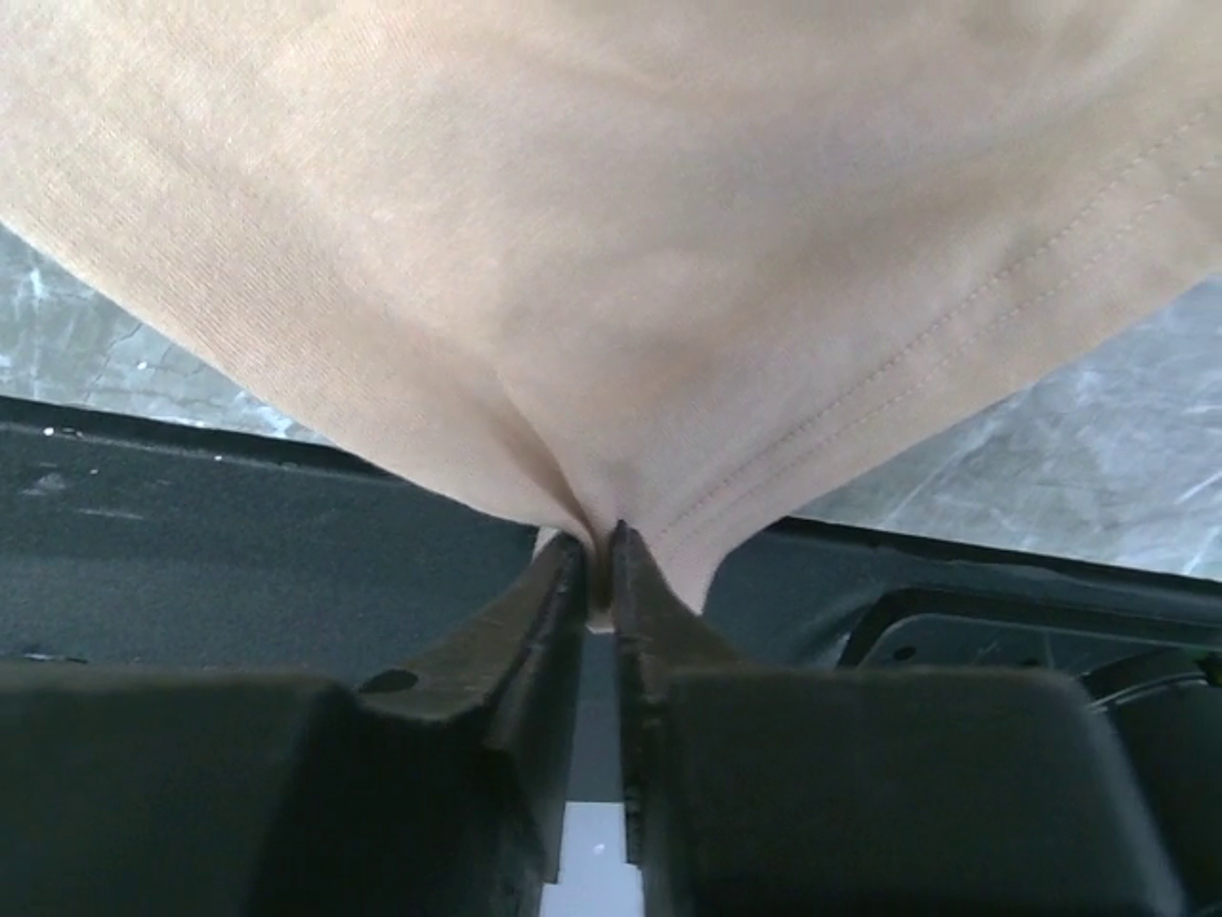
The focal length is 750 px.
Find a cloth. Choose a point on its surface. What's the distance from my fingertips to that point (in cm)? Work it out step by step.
Where the fingertips would meet: pixel (599, 548), depth ≈ 14.9 cm
Cloth: pixel (655, 266), depth ≈ 12.5 cm
Ahead = object depth - fingertip depth = 12.5 - 14.9 = -2.4 cm
Right of the fingertips ≈ 1.0 cm
Down from the fingertips ≈ -5.0 cm
Distance = √(ahead² + right² + down²) = √((-2.4)² + 1.0² + (-5.0)²) = 5.6 cm
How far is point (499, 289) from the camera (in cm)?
12.3
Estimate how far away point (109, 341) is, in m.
0.129
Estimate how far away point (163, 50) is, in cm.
10.0
